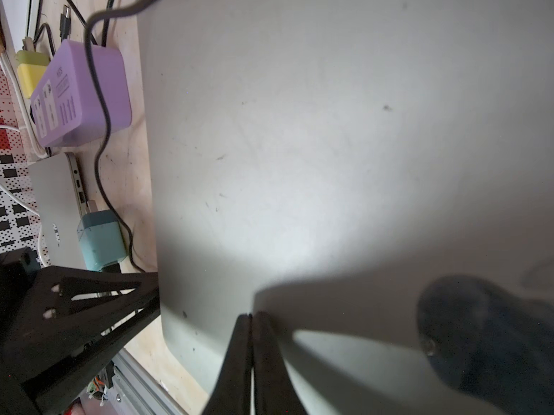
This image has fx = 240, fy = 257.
Depth to the teal charger near (101,243), please. Give it in millimetres. Leave out the unit.
212
What's the grasp width for the teal charger near (101,243), in millimetres? Leave out the unit.
38
Could you work out the distance between the teal charger near (101,243) and the smaller grey laptop near (56,176), in millimetres? Leave out the unit.
168
